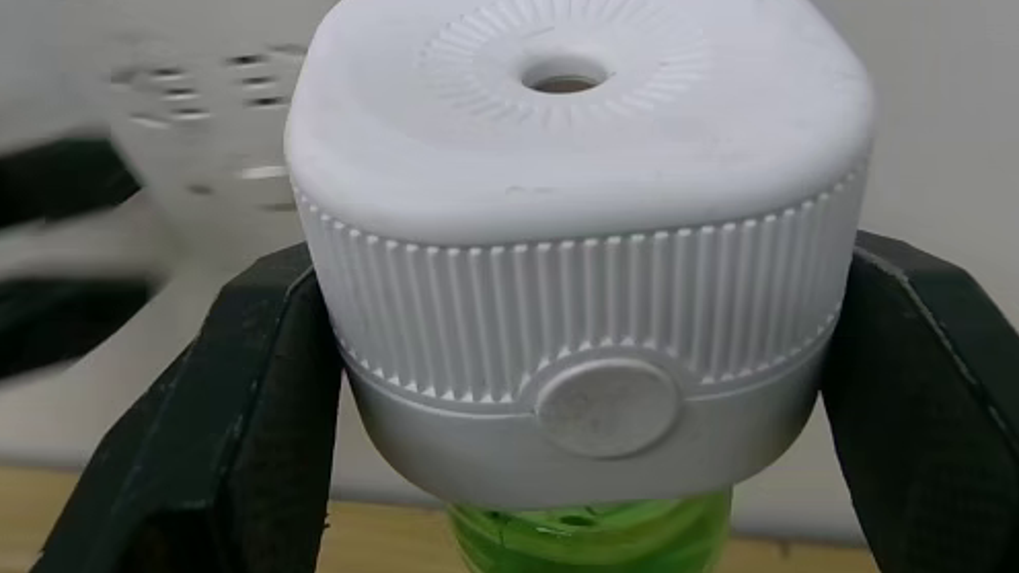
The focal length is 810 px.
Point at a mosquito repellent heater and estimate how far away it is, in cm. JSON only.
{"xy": [580, 220], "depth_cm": 6.5}
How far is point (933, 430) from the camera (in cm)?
6.7
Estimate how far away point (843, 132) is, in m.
0.069
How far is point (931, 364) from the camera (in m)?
0.068
